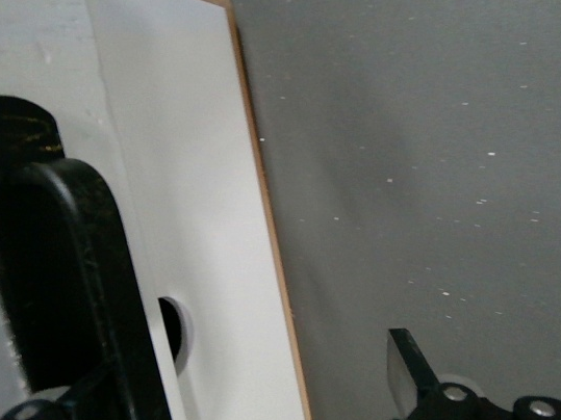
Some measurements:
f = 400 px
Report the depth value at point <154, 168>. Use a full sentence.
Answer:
Relative to the camera, point <154, 168> sits at a depth of 18.4 cm.
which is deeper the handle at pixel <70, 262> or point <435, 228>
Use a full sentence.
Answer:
Of the handle at pixel <70, 262> and point <435, 228>, the more remote from the camera is point <435, 228>.
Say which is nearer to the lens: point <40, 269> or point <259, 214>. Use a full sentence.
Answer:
The nearer to the camera, of point <40, 269> and point <259, 214>, is point <40, 269>.
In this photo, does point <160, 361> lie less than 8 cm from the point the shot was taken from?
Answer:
no
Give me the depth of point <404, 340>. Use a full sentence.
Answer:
Measured from the camera, point <404, 340> is 13.6 cm away.
